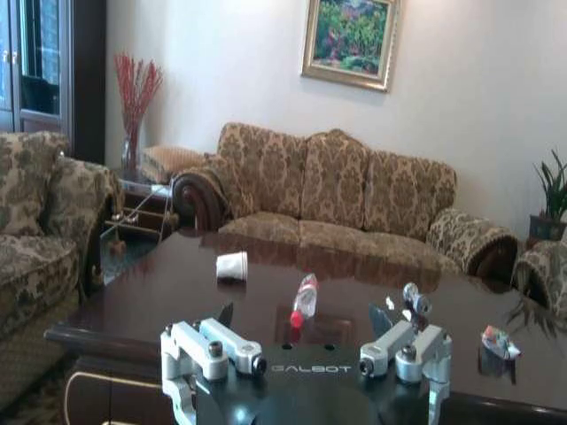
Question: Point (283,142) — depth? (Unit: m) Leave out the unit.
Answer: 2.48

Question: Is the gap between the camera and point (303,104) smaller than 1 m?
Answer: No.

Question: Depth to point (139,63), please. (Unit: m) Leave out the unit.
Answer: 2.62

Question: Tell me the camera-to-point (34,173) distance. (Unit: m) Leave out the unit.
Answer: 1.26

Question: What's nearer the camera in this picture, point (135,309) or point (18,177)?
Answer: point (135,309)

